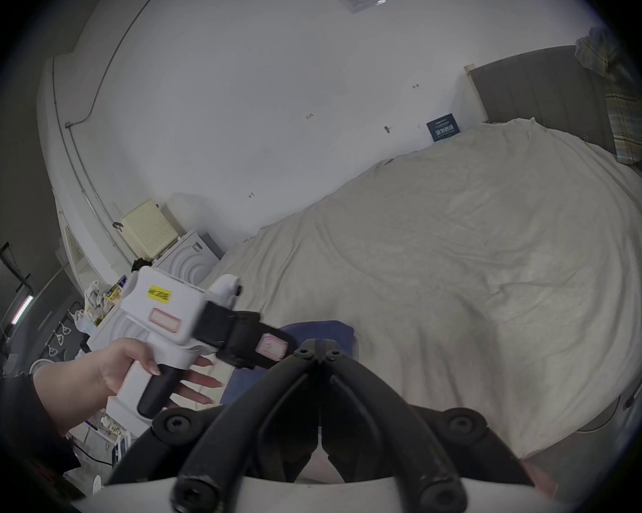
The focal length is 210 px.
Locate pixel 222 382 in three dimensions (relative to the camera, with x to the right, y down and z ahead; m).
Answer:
(-0.226, 0.292, 0.383)

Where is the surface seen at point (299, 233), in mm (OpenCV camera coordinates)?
(-89, -94, 845)

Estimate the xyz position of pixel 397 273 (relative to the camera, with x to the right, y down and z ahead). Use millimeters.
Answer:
(145, 33, 370)

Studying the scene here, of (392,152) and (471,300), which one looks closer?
(471,300)

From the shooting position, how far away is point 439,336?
0.768ft

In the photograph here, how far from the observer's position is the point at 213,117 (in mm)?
1037

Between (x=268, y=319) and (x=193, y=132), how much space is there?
4.757 feet

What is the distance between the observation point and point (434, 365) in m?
0.209

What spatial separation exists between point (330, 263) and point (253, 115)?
1.087 metres

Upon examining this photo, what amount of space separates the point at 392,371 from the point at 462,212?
13.93 inches

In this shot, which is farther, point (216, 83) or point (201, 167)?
point (201, 167)

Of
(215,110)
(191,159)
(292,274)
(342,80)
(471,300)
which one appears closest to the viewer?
(471,300)

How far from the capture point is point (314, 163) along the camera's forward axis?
3.757 feet

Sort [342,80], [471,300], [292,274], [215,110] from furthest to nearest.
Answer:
[215,110], [342,80], [292,274], [471,300]

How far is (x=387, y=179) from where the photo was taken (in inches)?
30.87

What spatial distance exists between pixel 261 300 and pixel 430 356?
47.6 centimetres

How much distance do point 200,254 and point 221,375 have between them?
131.3cm

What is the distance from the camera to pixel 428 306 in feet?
0.921

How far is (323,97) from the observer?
2.963 ft

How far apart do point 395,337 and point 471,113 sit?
126.8 centimetres

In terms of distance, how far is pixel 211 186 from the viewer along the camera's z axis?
135.9 centimetres

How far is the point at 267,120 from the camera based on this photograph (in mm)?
1021
